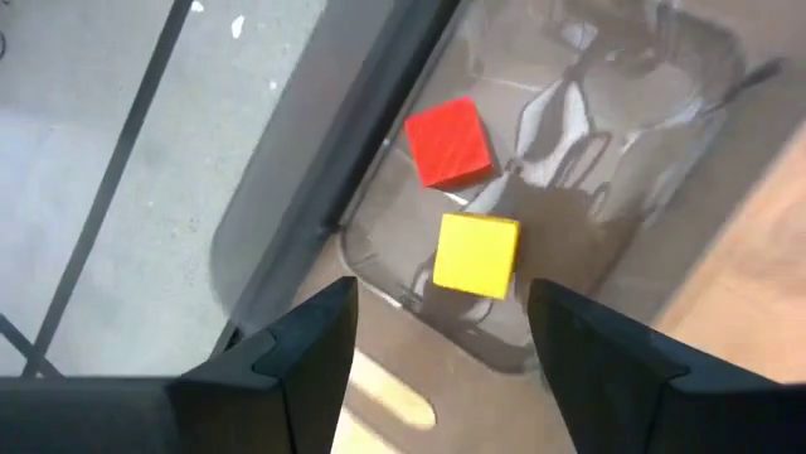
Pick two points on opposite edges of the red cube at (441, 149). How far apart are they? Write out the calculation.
True size ≈ 3.1 cm
Endpoints: (414, 160), (487, 133)
Size in the image = √((487 - 414)² + (160 - 133)²) = 78 px
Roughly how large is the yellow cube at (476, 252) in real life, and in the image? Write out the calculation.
True size ≈ 3.2 cm
Endpoints: (469, 292), (483, 214)
Size in the image = √((483 - 469)² + (292 - 214)²) = 79 px
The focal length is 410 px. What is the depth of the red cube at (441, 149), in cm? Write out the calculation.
Distance = focal length · true size / size in the image = 410 · 3.1 / 78 = 16.3 cm
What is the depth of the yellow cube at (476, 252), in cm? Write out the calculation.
Distance = focal length · true size / size in the image = 410 · 3.2 / 79 = 16.6 cm
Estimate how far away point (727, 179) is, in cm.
16.5
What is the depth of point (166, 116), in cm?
131.0
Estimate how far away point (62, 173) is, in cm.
148.2
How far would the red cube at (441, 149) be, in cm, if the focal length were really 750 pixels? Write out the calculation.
Distance = focal length · true size / size in the image = 750 · 3.1 / 78 = 29.8 cm
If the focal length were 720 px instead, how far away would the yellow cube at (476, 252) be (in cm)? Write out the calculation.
Distance = focal length · true size / size in the image = 720 · 3.2 / 79 = 29.2 cm
